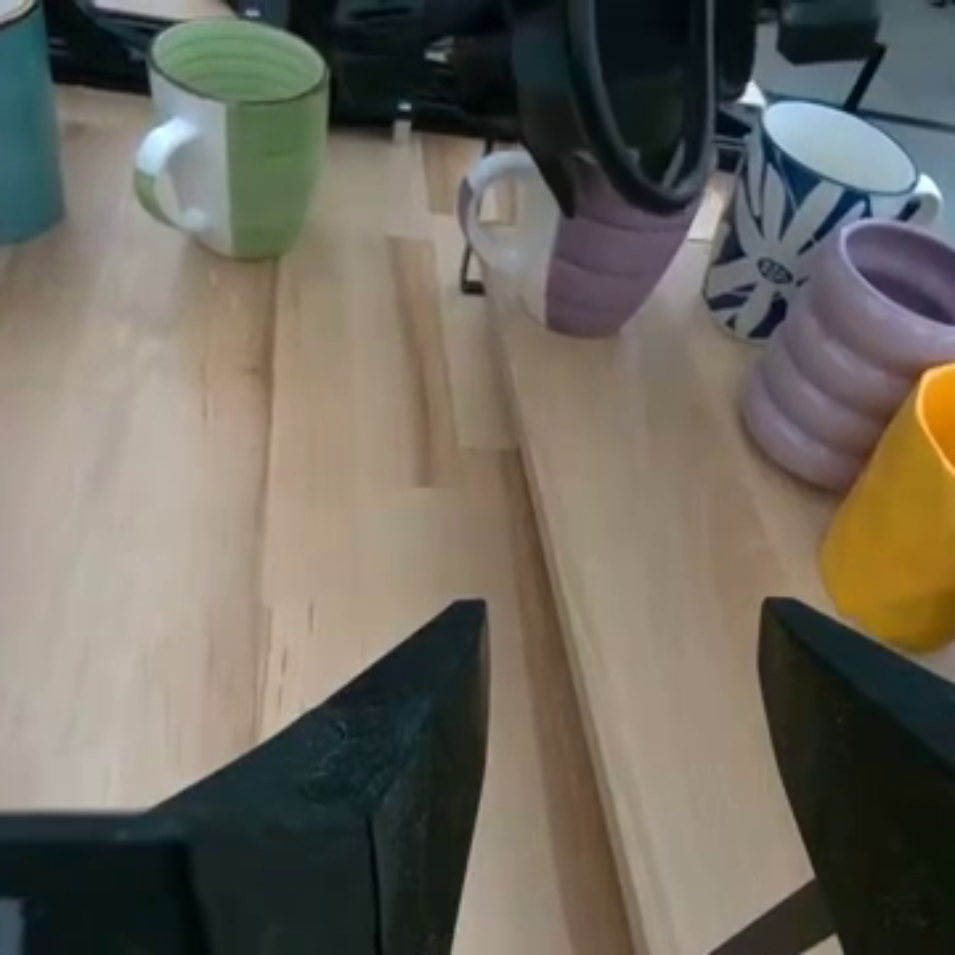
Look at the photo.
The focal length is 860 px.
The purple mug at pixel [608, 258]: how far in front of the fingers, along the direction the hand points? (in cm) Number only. 31.6
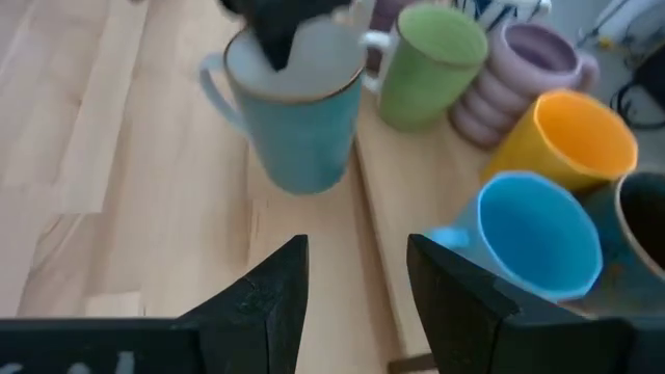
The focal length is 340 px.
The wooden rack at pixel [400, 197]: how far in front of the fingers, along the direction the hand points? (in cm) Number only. 20.9
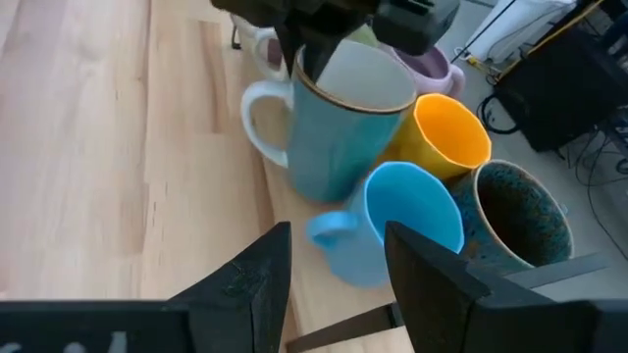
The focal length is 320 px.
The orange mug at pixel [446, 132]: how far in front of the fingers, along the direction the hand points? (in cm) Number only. 24.0
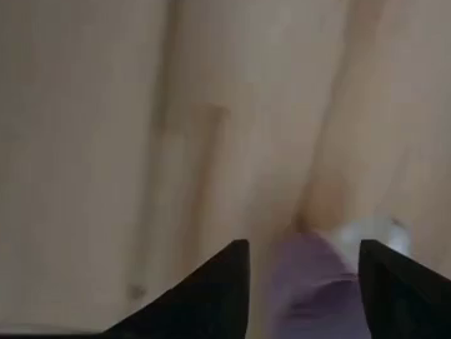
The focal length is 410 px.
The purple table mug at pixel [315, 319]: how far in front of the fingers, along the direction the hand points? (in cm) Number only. 8.9
